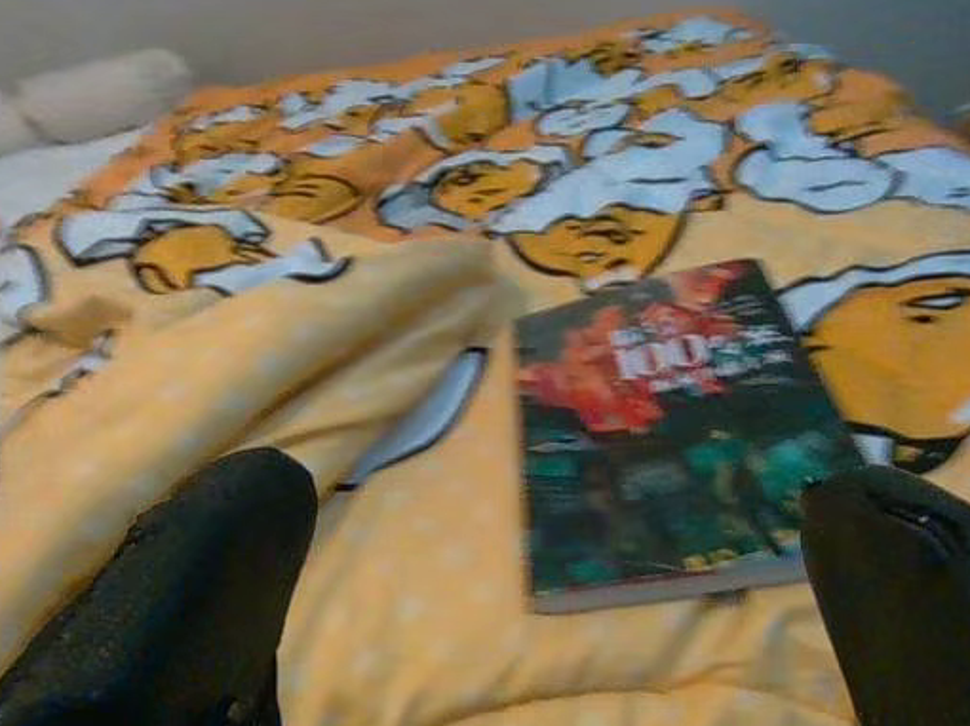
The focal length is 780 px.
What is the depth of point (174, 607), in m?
0.065
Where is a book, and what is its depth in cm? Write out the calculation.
Pixel: (670, 430)
Endpoints: (522, 459), (833, 408)
Size in the image = √((833 - 522)² + (459 - 408)²) = 315 px
Physical size ≈ 14.0 cm
Distance from the camera = focal length × physical size / size in the image = 780 × 14.0 / 315 = 34.7 cm
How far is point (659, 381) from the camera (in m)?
0.381
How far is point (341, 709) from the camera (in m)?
0.301
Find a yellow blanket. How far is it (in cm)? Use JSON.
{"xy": [453, 706], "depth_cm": 29.6}
